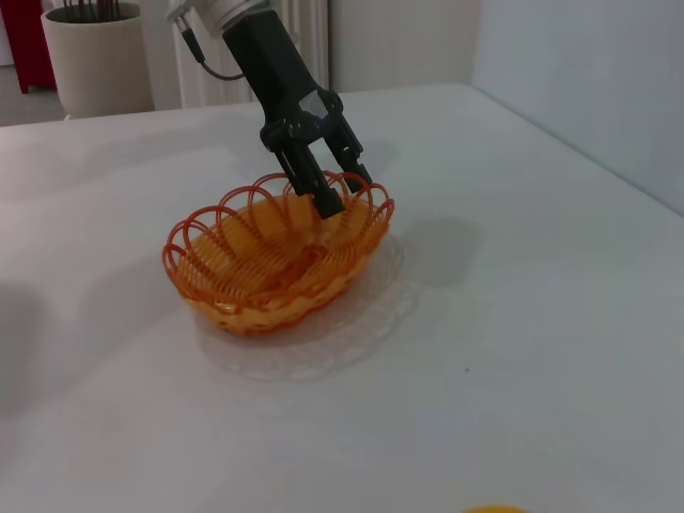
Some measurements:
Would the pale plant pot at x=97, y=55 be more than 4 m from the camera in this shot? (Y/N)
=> N
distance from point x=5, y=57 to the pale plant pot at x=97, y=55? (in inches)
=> ~52.5 in
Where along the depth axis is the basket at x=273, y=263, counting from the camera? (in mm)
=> ~458 mm
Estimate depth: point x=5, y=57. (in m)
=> ~2.887 m
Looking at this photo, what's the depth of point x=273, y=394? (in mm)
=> ~356 mm
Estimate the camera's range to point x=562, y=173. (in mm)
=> ~607 mm
